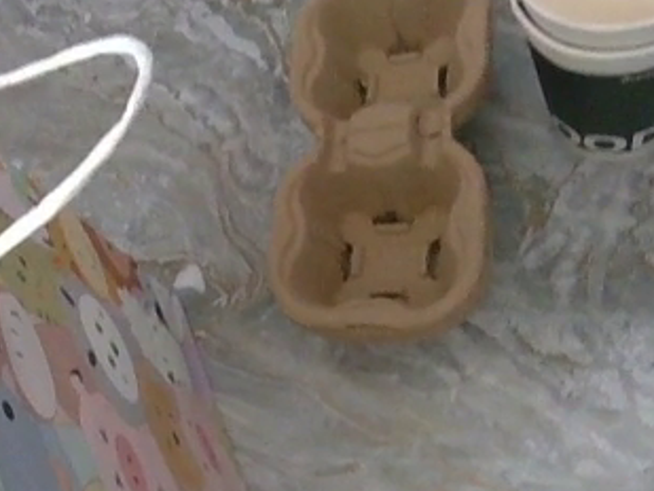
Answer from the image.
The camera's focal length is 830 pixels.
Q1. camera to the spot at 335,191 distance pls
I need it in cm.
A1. 45.2 cm from the camera.

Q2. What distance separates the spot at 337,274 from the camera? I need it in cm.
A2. The depth is 44.5 cm.

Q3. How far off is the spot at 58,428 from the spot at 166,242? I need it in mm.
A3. Estimated: 273 mm.

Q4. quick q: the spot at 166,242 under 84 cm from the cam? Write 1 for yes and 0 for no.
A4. 1

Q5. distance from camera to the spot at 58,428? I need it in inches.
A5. I'd say 9.7 in.

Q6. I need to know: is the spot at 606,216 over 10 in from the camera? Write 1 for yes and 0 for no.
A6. 1

